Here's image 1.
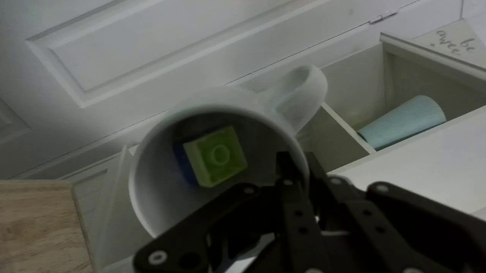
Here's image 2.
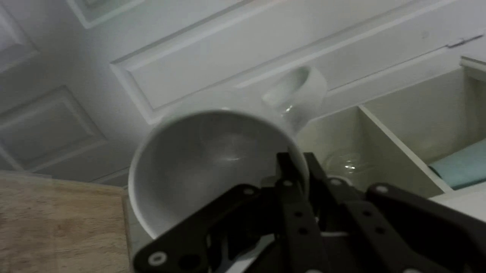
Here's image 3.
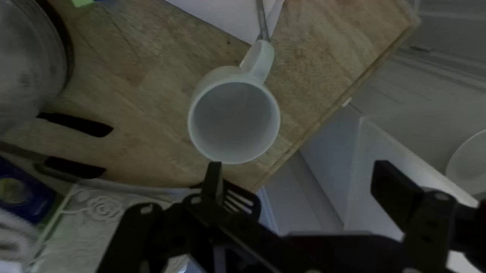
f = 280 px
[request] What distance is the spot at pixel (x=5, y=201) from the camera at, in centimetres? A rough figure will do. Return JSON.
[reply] {"answer_cm": 35}
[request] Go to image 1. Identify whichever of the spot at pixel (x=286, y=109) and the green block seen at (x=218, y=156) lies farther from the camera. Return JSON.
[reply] {"answer": "green block seen at (x=218, y=156)"}
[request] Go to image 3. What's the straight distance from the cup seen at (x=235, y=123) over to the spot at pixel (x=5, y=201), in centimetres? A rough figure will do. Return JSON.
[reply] {"answer_cm": 31}
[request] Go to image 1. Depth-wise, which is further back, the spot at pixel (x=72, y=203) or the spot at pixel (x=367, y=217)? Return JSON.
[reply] {"answer": "spot at pixel (x=72, y=203)"}
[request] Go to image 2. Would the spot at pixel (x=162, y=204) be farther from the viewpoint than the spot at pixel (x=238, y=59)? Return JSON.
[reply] {"answer": false}
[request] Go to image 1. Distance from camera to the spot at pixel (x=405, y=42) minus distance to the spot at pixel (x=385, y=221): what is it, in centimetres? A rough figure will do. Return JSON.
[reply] {"answer_cm": 63}
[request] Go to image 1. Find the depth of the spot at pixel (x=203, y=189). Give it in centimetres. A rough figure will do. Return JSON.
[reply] {"answer_cm": 21}
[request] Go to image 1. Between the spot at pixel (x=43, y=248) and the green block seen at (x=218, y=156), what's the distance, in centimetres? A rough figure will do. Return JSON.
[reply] {"answer_cm": 23}
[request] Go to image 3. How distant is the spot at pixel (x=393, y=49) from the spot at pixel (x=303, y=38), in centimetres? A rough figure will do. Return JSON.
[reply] {"answer_cm": 13}
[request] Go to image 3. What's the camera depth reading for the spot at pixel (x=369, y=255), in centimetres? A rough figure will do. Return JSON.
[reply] {"answer_cm": 9}
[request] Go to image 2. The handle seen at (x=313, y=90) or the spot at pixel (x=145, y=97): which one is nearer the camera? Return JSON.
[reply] {"answer": "handle seen at (x=313, y=90)"}
